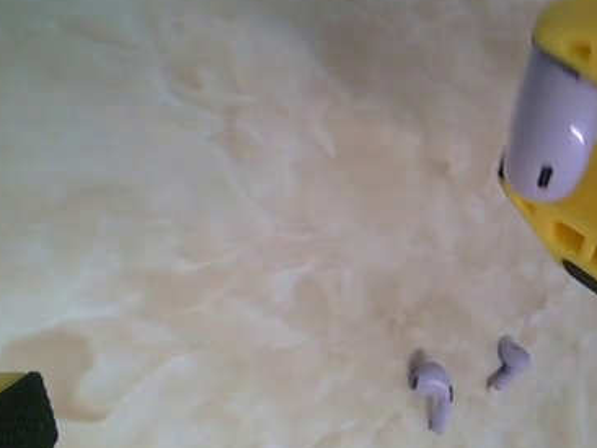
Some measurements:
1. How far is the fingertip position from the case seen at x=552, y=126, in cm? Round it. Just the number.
9
